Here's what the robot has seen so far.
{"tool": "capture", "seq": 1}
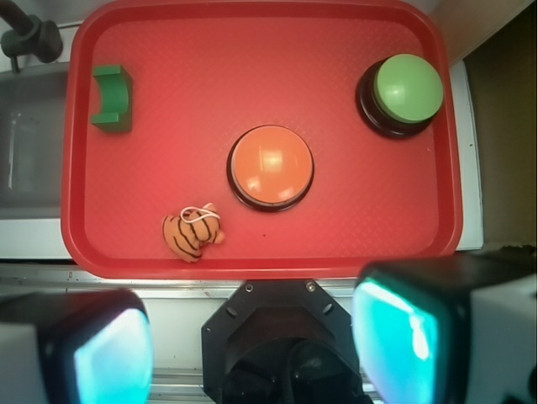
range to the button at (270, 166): 26cm
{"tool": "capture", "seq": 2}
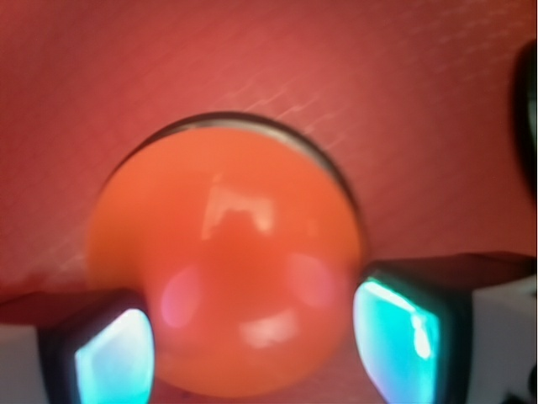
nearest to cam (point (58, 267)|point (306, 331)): point (306, 331)
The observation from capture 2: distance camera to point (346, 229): 7cm
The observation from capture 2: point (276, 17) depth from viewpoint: 9cm
